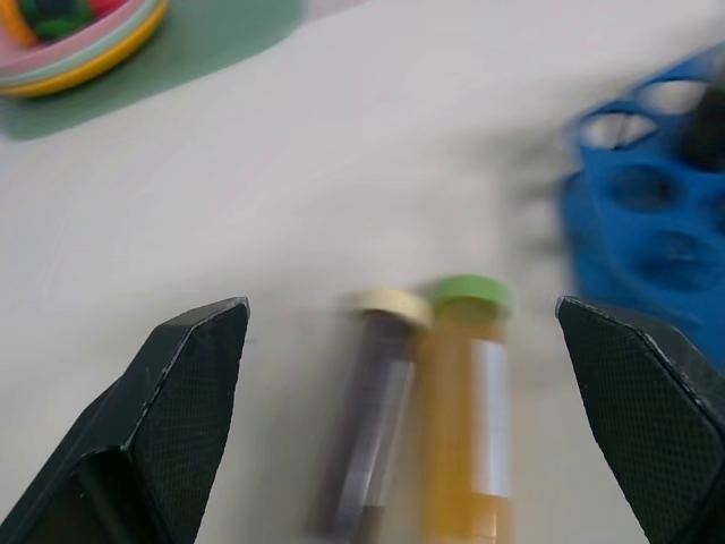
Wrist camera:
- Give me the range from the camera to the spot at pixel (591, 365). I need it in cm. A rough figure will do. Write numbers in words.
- Nine centimetres.
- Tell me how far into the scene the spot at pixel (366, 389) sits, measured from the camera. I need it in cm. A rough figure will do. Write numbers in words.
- Seventeen centimetres.
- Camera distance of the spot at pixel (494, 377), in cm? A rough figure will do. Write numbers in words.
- Eighteen centimetres.
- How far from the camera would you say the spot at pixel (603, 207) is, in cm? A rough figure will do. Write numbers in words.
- Nineteen centimetres.
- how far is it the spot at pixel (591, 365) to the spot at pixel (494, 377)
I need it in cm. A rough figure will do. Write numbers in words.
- Ten centimetres.
